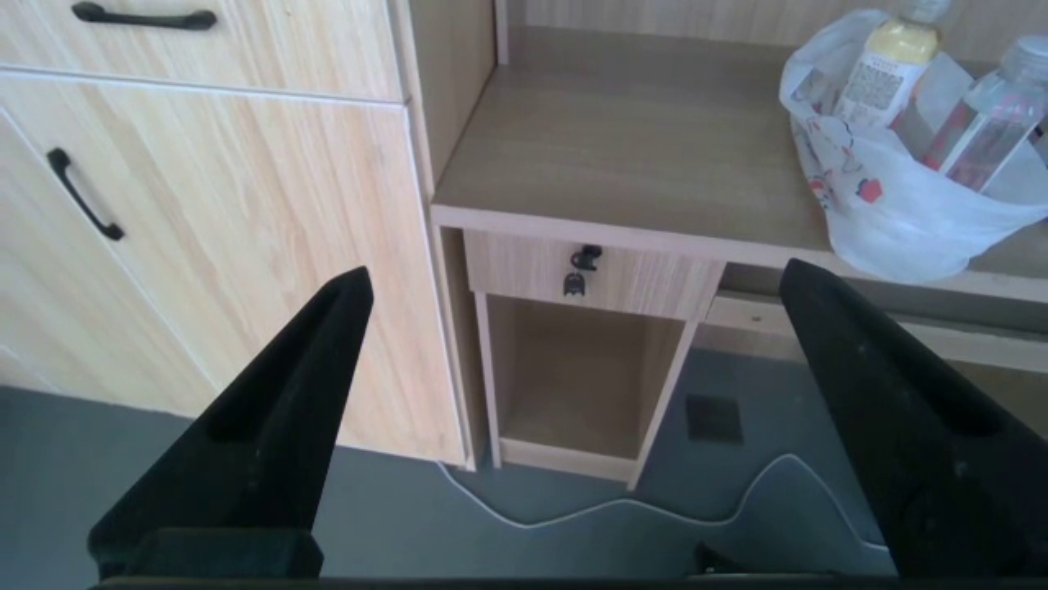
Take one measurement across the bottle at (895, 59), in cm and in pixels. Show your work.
Real size ≈ 5.7 cm
Endpoints: (866, 42), (921, 74)
Size in pixels = √((921 - 866)² + (74 - 42)²) = 64 px
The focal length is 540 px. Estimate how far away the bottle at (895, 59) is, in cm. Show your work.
Depth = focal length × real size / size in pixels = 540 × 5.7 / 64 = 48.1 cm
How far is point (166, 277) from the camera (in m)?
0.66
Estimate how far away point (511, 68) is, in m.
0.68
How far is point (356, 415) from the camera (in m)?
0.84
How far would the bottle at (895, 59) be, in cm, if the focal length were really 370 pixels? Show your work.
Depth = focal length × real size / size in pixels = 370 × 5.7 / 64 = 33.0 cm
